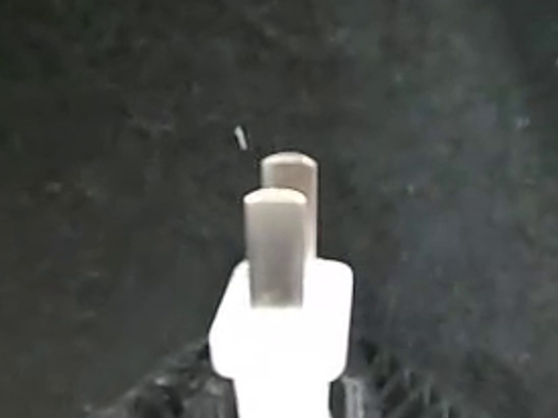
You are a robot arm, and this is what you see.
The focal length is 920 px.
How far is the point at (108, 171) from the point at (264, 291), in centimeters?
2.6
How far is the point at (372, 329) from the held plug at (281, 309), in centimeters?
1.9
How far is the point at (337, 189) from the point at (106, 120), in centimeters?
3.0
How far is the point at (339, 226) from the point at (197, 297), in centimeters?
2.1
